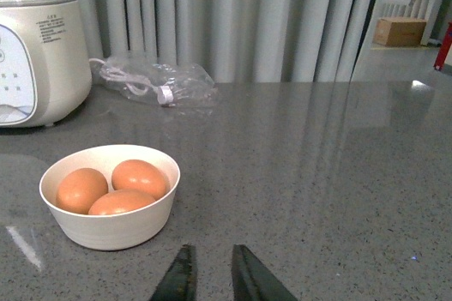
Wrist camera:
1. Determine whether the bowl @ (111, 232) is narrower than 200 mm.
yes
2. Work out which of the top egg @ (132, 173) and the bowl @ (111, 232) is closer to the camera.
bowl
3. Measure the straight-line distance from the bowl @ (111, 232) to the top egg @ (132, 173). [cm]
6.7
